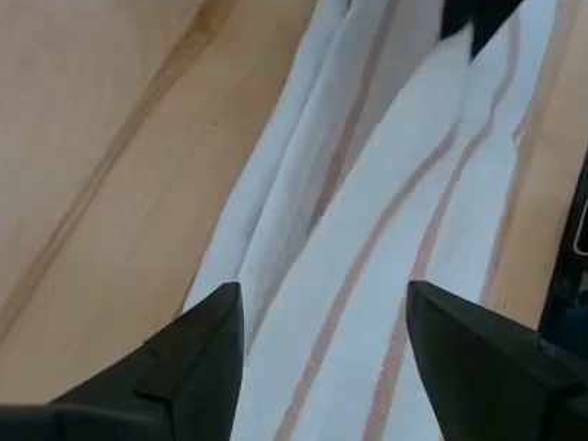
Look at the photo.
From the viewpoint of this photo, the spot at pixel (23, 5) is 14.3 centimeters away.
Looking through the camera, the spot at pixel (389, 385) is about 20.2 centimeters away.
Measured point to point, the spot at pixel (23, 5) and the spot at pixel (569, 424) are 17.1 centimeters apart.
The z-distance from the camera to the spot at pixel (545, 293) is 26.4 centimeters.
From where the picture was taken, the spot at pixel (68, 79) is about 14.8 centimeters away.
